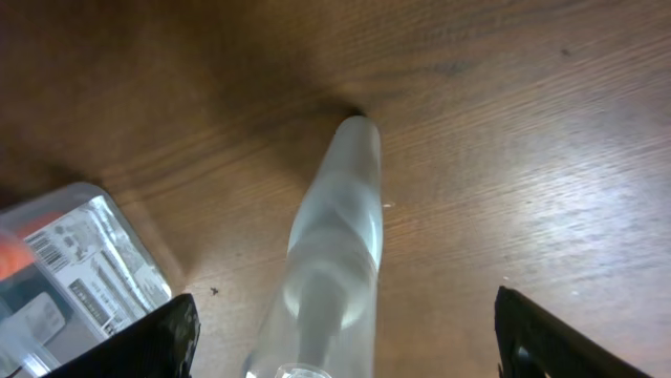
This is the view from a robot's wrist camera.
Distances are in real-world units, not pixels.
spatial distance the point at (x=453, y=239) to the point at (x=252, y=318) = 164 millimetres.
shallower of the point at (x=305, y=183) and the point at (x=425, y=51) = The point at (x=425, y=51).
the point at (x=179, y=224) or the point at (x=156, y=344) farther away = The point at (x=179, y=224).
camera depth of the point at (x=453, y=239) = 213 millimetres.
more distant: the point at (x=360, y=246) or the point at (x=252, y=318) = The point at (x=252, y=318).
